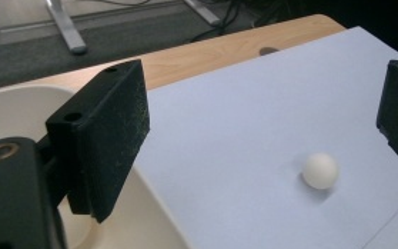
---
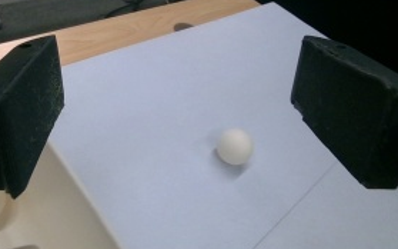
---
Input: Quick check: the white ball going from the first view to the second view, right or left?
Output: left
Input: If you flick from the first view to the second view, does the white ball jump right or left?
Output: left
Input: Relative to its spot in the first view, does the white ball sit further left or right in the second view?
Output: left
